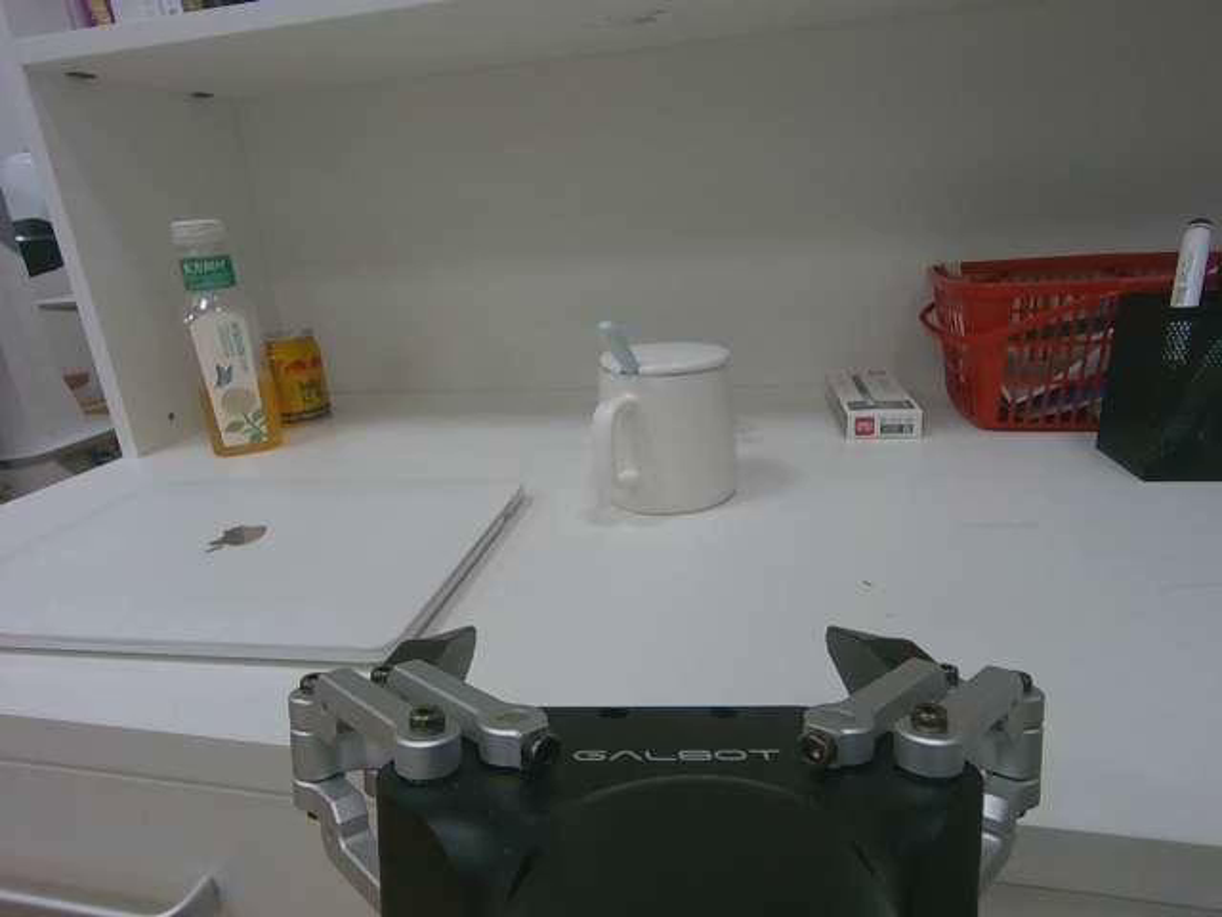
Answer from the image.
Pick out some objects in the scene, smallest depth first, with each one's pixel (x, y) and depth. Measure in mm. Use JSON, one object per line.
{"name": "black mesh pen holder", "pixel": [1161, 411], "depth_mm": 459}
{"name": "white mug", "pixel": [663, 432], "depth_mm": 462}
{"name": "red plastic basket", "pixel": [1026, 344], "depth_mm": 547}
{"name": "small white box", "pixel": [865, 404], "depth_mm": 608}
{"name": "yellow can", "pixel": [294, 360], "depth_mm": 735}

